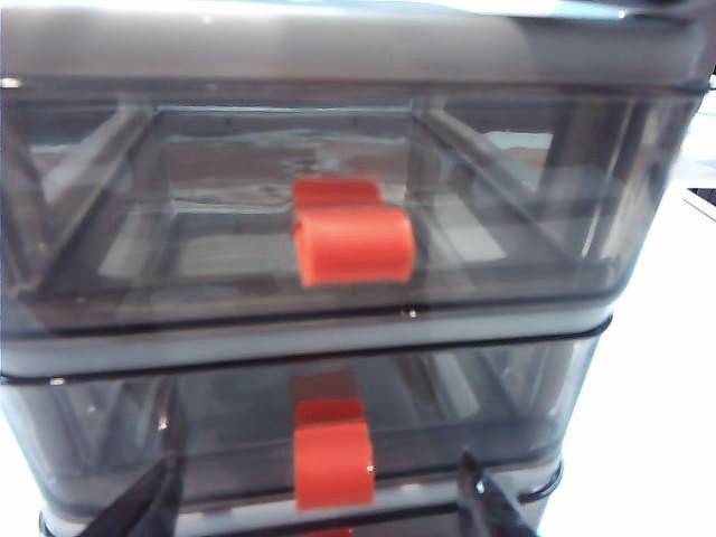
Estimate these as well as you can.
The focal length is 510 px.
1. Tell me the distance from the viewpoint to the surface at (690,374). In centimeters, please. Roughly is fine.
That's 25 cm.
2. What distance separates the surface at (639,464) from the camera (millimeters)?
Looks like 196 mm.
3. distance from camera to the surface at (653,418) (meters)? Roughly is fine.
Close to 0.22 m.
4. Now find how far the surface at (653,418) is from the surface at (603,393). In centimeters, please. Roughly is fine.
They're about 2 cm apart.
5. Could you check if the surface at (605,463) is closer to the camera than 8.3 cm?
Nope
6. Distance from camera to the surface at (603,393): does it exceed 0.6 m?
Nope
